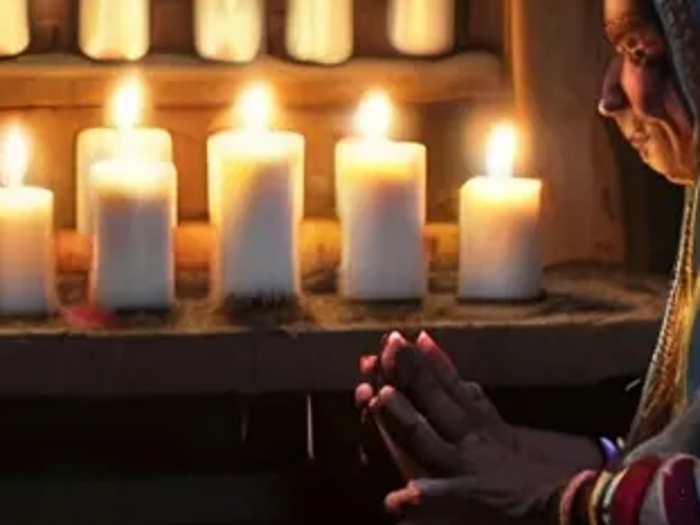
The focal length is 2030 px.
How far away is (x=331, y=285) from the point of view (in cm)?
325

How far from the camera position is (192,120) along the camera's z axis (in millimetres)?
3407

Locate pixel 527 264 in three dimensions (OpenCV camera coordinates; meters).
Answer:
(0.27, 0.00, 3.05)

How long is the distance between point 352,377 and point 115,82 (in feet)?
2.40

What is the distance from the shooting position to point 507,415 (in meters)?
3.08

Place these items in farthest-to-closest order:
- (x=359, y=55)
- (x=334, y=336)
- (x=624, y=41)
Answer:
(x=359, y=55), (x=334, y=336), (x=624, y=41)

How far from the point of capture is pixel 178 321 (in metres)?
2.95

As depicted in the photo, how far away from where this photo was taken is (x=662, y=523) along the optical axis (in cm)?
178

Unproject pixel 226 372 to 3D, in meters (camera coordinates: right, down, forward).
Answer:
(-0.17, 0.16, 2.89)

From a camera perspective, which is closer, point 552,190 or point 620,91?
point 620,91

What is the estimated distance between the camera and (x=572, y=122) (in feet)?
11.1

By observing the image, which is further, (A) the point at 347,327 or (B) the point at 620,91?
(A) the point at 347,327

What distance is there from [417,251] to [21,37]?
0.77 meters

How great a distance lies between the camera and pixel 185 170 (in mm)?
3424

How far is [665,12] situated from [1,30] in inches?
63.8

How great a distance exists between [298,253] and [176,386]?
0.34 meters

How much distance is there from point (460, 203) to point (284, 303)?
1.18ft

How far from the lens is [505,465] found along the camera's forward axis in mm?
1977

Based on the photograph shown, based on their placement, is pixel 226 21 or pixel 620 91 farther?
pixel 226 21

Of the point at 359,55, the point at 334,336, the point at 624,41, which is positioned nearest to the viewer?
the point at 624,41

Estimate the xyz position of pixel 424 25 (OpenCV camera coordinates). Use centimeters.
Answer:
(12, -40, 339)

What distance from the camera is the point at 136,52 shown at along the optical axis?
131 inches

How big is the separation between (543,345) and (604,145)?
635 millimetres
